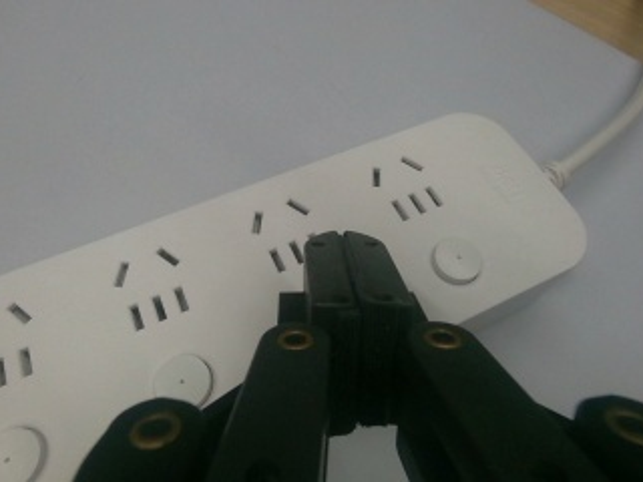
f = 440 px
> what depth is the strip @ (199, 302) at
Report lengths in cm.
Maybe 12.2 cm.
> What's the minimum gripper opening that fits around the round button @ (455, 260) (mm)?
I'd say 15 mm.
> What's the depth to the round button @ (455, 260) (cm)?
Depth: 12.9 cm.
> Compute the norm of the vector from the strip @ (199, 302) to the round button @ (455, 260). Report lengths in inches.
I get 3.0 in.
